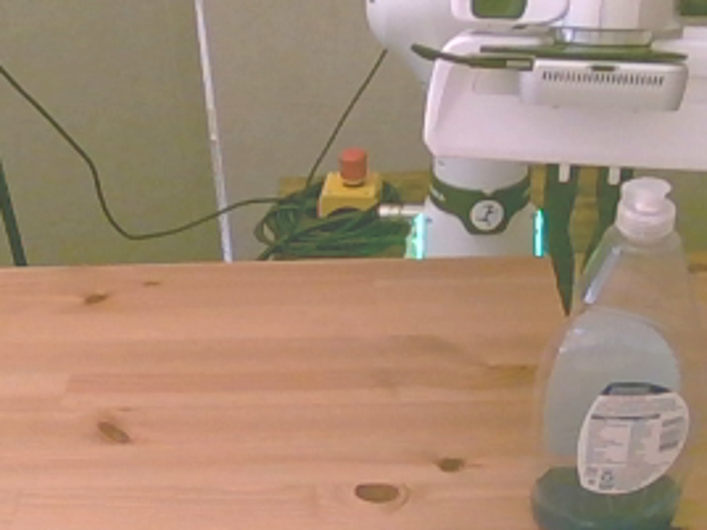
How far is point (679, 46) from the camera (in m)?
0.58
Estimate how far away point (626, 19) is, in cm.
55.5
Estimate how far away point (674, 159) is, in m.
0.60
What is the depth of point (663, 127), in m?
0.59
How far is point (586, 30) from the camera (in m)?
0.56
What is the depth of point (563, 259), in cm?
64.1
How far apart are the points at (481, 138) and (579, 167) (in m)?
0.06
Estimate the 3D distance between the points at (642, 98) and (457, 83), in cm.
10.5
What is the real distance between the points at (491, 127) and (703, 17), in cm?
13.0
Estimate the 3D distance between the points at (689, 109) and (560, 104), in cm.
7.2
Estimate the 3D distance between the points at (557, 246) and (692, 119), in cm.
10.6
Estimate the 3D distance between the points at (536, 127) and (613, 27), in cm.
7.4
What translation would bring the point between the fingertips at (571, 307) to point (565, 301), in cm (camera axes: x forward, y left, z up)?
-1.2, 0.6, 0.3
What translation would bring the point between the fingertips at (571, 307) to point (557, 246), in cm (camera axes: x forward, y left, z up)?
-2.4, 1.4, 3.7
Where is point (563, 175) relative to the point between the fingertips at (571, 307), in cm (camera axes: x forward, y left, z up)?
-4.0, 1.4, 7.8
